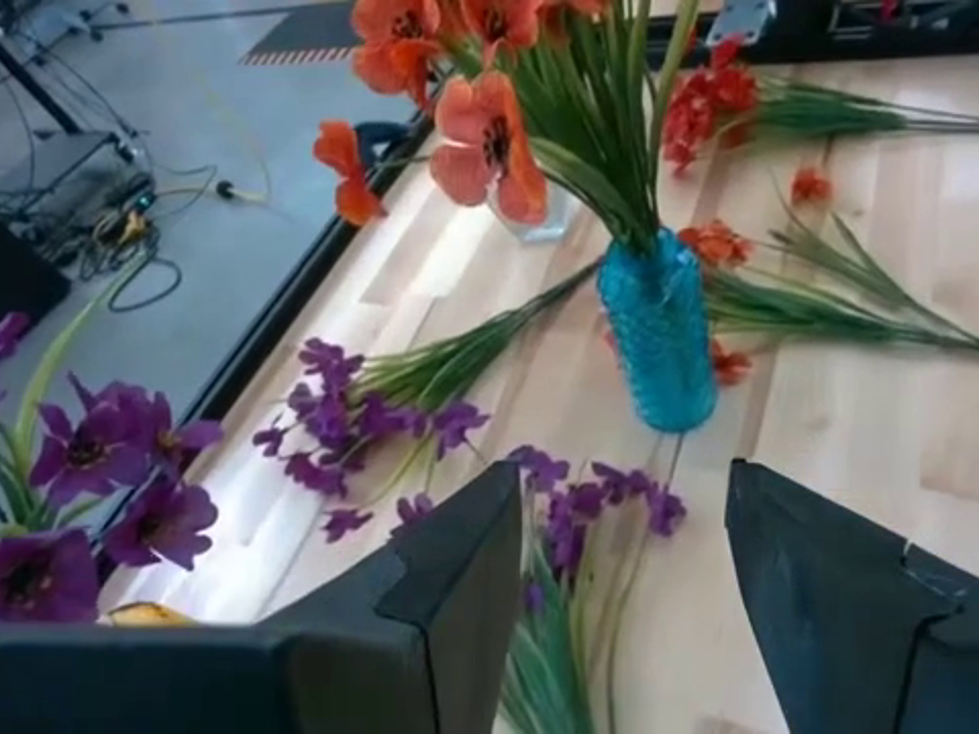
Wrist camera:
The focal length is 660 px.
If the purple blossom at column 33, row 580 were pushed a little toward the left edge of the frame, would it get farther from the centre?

yes

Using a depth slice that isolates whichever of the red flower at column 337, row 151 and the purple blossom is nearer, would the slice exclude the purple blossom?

no

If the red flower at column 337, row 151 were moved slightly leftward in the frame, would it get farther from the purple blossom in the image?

no

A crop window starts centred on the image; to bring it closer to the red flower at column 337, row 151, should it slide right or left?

left

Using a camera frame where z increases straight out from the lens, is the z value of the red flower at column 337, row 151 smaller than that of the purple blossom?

no

